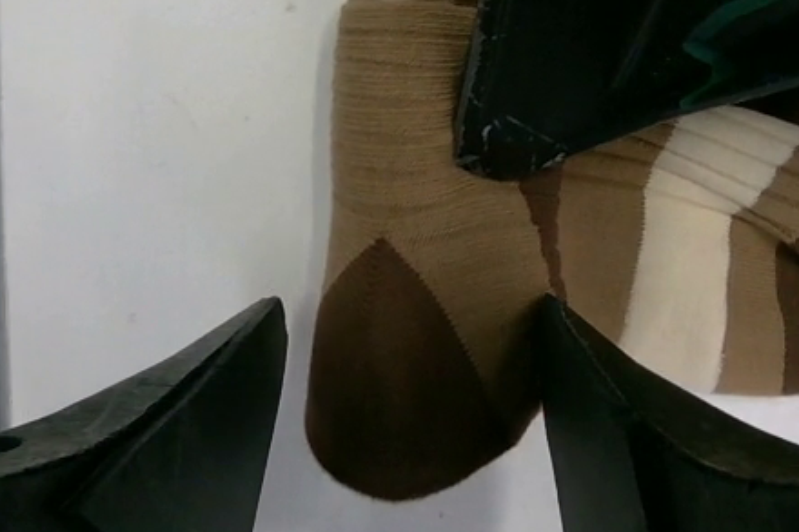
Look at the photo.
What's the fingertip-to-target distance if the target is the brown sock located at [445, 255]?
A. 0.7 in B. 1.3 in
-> A. 0.7 in
